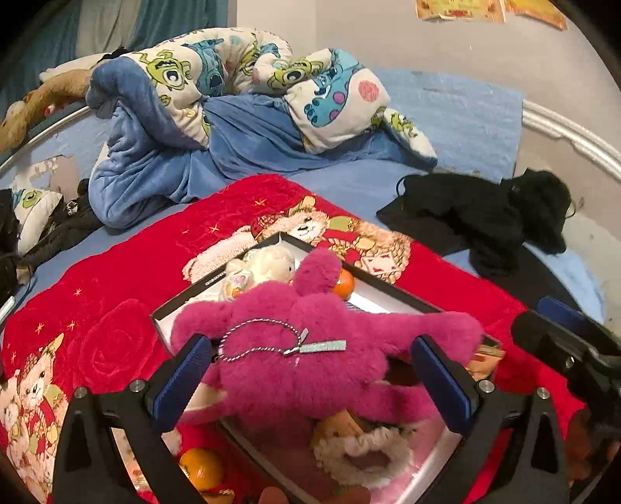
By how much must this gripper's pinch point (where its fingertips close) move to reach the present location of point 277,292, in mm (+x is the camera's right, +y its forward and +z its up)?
(-19, 8, 19)

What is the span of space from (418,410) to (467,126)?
2.921 feet

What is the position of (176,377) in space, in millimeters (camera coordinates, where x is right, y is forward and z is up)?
(-49, 70, -42)

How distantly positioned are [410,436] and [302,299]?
0.122m

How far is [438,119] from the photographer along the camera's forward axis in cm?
66.7

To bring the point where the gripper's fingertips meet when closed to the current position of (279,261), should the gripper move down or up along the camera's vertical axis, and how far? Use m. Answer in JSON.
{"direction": "up", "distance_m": 0.038}

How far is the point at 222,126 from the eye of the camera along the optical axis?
23.70 inches

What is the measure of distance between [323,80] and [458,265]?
2.289 feet

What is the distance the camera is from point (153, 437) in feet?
0.135

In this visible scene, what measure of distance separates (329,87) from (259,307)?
757 millimetres

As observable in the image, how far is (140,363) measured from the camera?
0.693ft

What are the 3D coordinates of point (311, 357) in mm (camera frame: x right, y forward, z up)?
(0, 118, -49)

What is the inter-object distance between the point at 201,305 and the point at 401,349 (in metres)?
0.120

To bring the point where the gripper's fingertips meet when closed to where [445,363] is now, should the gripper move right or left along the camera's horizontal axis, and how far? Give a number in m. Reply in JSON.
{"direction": "right", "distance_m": 0.055}

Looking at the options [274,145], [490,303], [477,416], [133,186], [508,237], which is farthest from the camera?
[274,145]

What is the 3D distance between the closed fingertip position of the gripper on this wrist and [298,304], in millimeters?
14

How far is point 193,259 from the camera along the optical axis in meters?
0.362

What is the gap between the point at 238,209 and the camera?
0.478 metres

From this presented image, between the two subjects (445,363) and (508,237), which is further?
(508,237)

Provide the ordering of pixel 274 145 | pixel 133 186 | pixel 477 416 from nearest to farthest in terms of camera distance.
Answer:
pixel 477 416 → pixel 133 186 → pixel 274 145

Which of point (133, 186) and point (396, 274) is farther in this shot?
point (133, 186)

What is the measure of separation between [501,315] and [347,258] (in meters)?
0.229

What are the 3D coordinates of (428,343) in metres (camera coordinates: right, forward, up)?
(0.054, 0.095, -0.036)

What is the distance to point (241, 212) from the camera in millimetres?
468

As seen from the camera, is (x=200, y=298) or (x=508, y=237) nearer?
(x=200, y=298)

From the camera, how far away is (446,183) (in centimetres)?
41.0

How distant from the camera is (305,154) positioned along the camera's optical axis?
717mm
